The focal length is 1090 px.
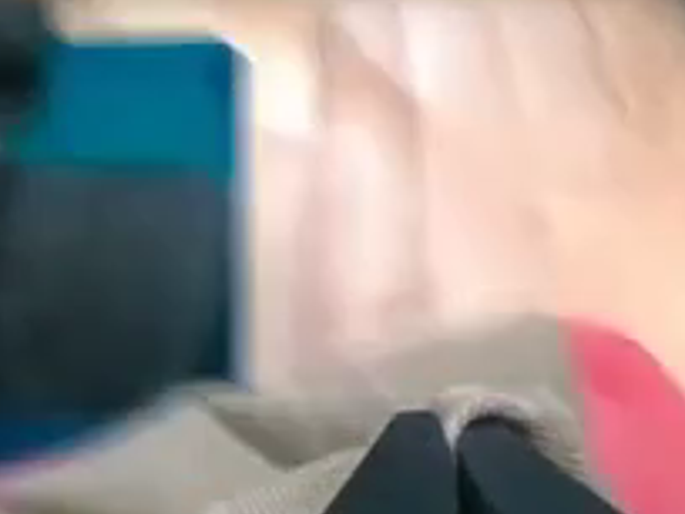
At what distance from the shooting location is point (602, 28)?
1.843ft

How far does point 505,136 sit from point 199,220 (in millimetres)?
203

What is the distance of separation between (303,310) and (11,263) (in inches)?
4.89

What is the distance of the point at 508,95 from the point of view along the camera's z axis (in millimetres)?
507

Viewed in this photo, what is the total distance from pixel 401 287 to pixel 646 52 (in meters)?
0.23

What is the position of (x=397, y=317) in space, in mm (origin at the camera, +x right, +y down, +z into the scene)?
(19, 21, 383)

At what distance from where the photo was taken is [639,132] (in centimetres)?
48.3

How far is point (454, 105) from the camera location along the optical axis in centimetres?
49.7

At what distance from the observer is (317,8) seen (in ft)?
1.87

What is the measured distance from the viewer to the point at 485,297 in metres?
0.39

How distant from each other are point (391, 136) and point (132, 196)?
0.605 ft

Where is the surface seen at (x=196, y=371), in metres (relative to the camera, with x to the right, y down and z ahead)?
(-0.037, 0.029, 0.279)

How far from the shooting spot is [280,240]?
416 millimetres

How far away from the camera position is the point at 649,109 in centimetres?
49.9

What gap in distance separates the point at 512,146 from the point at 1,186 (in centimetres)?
24.4

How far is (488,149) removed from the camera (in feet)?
1.54

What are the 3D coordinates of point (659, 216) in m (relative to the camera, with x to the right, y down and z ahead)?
(0.127, -0.016, 0.436)
